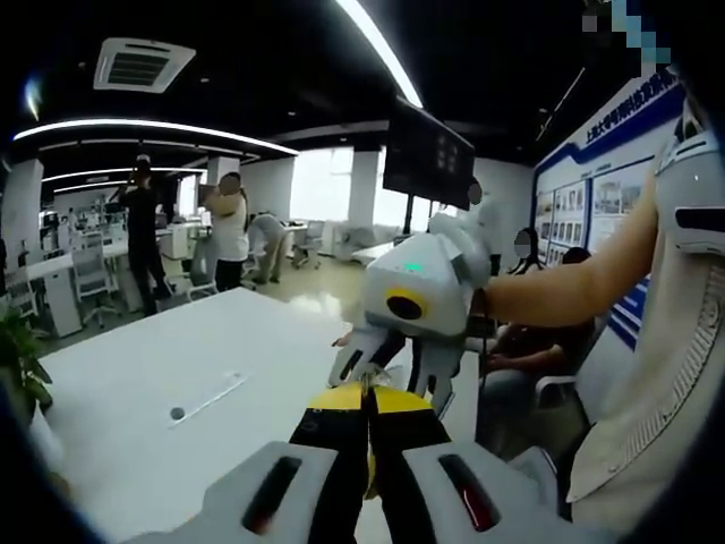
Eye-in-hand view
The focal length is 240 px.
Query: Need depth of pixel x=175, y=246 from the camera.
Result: 415.1 centimetres.
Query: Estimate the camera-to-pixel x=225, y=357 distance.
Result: 60.1 centimetres.
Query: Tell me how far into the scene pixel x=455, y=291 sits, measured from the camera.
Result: 13.2 centimetres.
